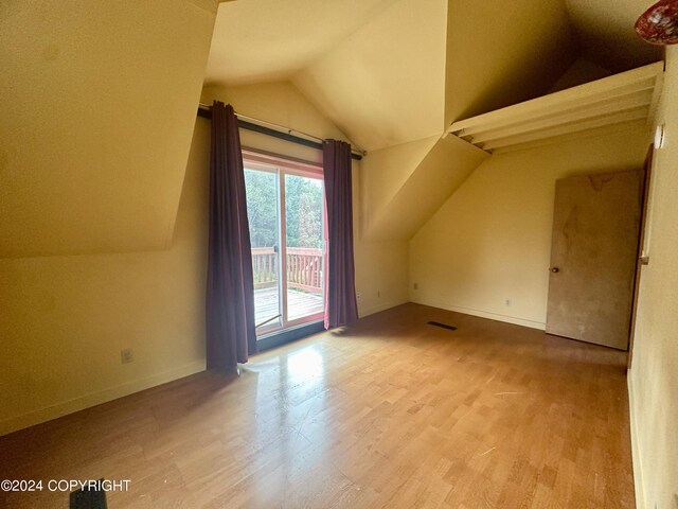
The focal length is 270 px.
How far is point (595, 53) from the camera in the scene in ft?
9.22

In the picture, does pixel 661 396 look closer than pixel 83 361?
Yes

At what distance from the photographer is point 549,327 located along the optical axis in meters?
3.23

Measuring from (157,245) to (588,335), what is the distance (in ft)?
14.3

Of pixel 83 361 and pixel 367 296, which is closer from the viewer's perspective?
pixel 83 361

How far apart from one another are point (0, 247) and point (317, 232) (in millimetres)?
2591

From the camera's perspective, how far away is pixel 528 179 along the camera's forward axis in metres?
3.40

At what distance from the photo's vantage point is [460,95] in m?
2.51

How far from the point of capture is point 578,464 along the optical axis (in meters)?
1.46

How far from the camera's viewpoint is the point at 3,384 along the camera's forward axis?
172cm

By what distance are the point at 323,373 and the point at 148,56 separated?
7.89 ft

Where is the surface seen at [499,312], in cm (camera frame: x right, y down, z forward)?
(221, 79, 375)

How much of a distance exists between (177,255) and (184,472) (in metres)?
1.55

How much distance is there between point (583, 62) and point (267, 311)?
15.1ft

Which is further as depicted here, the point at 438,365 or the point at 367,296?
the point at 367,296

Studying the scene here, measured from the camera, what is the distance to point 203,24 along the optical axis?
1.28 m

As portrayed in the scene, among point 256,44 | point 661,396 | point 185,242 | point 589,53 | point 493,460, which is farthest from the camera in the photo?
point 589,53

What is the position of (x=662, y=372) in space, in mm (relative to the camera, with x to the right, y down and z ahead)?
(1311, 479, 1105)

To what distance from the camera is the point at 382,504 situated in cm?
125

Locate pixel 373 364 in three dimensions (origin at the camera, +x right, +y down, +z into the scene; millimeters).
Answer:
(324, 1033, 2570)

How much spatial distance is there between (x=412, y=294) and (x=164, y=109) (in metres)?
4.19

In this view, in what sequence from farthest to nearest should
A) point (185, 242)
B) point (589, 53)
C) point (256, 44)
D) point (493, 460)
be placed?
point (589, 53)
point (185, 242)
point (256, 44)
point (493, 460)

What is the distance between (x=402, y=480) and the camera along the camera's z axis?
137 cm
